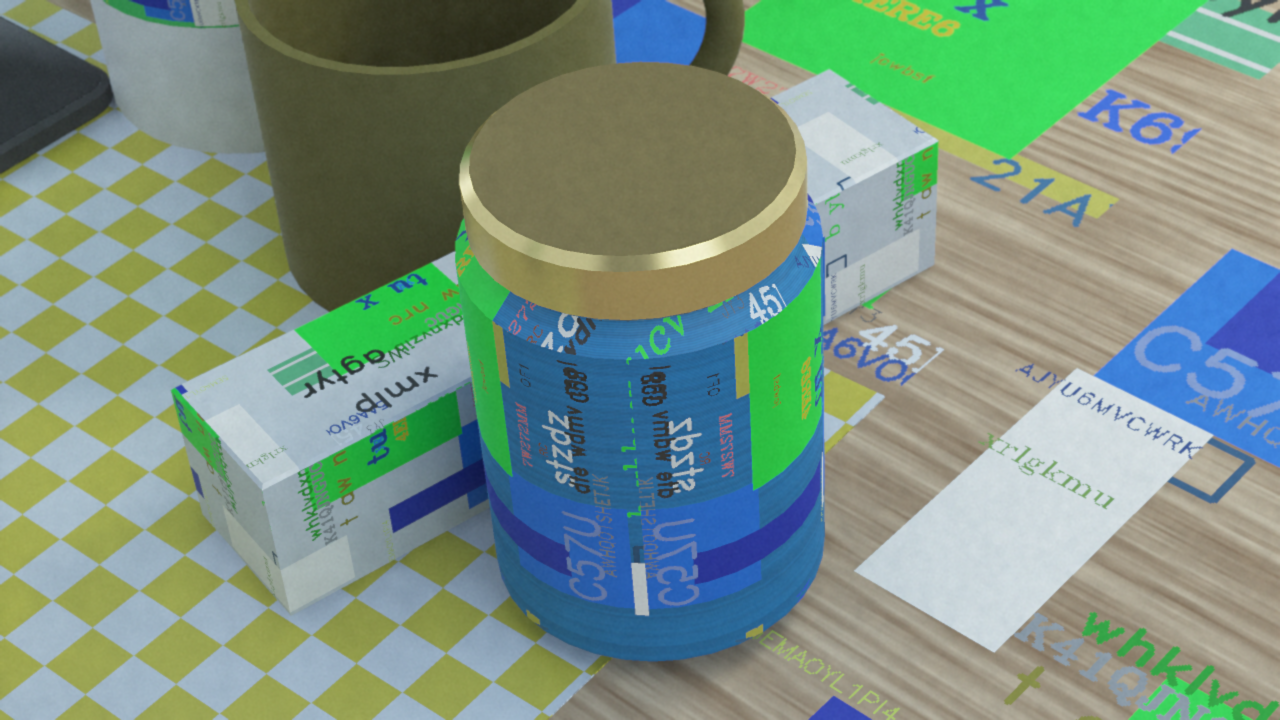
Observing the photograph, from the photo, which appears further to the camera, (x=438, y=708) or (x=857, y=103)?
(x=857, y=103)

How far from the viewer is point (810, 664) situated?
470 millimetres

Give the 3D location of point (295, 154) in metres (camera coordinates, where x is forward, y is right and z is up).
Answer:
(0.534, -0.080, 0.048)

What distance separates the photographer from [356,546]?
1.602 feet

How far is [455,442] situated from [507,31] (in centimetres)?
14.6

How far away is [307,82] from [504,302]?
0.118 metres

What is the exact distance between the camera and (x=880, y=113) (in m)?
0.547

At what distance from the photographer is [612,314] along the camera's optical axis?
408mm

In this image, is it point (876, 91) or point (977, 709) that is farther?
point (876, 91)

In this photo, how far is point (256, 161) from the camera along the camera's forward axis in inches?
24.18

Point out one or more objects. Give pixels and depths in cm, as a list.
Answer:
- jar [647, 356]: 41.1 cm

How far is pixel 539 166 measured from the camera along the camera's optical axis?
42.3cm

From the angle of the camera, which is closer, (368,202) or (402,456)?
(402,456)

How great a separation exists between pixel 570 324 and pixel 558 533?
5.3 centimetres

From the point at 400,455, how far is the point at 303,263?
0.316 feet

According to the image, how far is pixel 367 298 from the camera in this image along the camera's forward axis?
0.506 metres

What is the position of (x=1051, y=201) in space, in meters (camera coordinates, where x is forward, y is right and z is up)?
(0.582, 0.105, 0.040)

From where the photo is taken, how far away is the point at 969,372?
0.535 metres
